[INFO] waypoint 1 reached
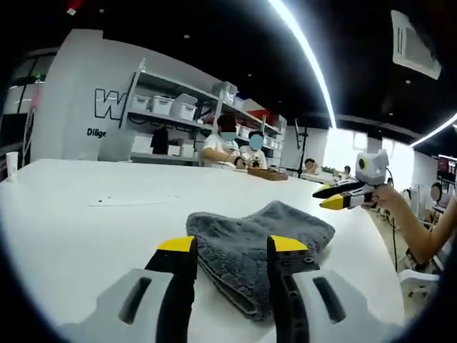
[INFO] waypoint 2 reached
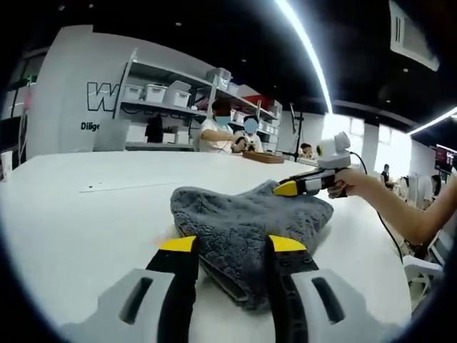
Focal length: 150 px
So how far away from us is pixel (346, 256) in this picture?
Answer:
Along the camera's viewing axis, pixel (346, 256) is 16.1 cm out.
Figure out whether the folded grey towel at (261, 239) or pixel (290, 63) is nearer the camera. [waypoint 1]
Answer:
Measured from the camera, the closer of pixel (290, 63) and the folded grey towel at (261, 239) is the folded grey towel at (261, 239).
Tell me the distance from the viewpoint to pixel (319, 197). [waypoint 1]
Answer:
The range from the camera to pixel (319, 197) is 30.3 cm.
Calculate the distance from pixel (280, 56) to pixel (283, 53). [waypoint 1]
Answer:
The distance of pixel (280, 56) from pixel (283, 53) is about 14.2 cm.
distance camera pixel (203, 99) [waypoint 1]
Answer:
The distance between the camera and pixel (203, 99) comes out to 265.1 cm.
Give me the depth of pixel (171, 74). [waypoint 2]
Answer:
From the lens, pixel (171, 74) is about 189.6 cm away.
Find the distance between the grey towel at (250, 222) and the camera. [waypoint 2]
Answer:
The image puts the grey towel at (250, 222) at a depth of 15.2 cm.
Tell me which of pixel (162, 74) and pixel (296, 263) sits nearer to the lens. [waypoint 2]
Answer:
In the comparison between pixel (162, 74) and pixel (296, 263), the closer to the camera is pixel (296, 263).
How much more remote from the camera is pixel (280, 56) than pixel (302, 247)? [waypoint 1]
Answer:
Relative to pixel (302, 247), pixel (280, 56) is further back by 210.4 cm.
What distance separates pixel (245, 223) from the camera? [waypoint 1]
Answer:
The depth of pixel (245, 223) is 23.7 cm.
